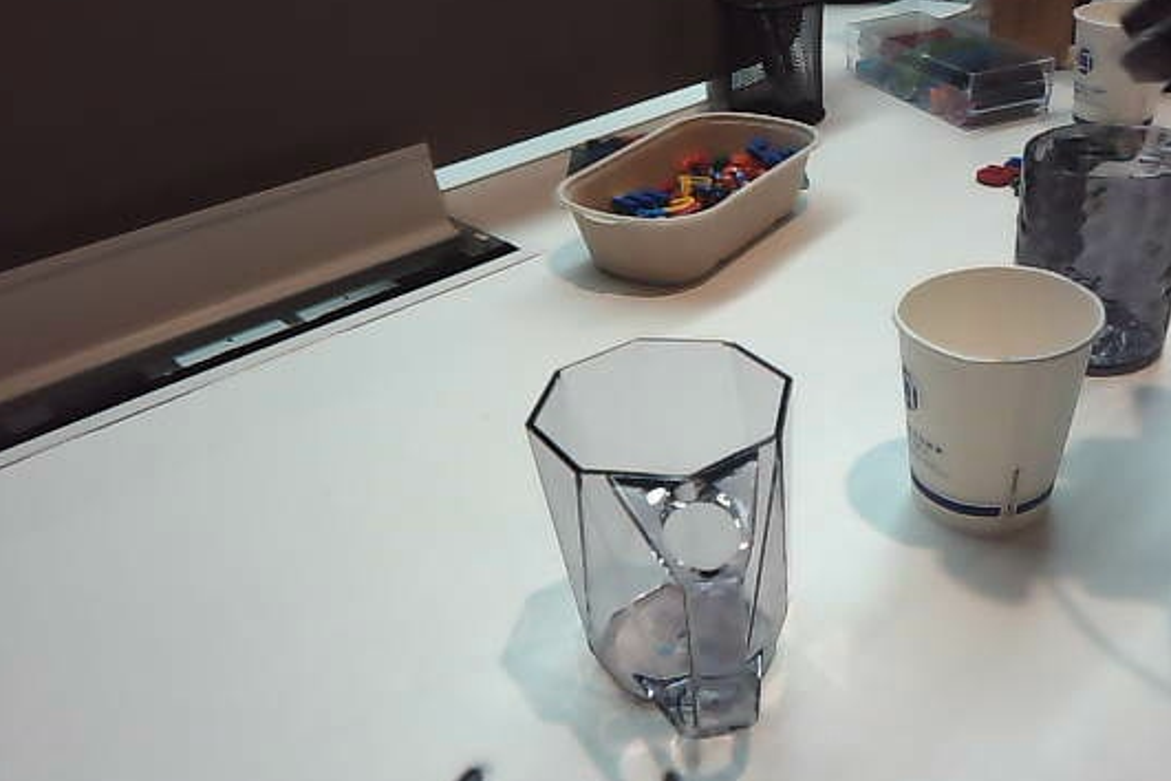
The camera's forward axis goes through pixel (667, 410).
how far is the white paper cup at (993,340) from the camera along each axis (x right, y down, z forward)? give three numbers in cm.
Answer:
(13.0, -2.8, 39.9)
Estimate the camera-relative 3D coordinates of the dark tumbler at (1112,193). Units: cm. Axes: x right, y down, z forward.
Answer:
(18.8, -9.2, 42.5)
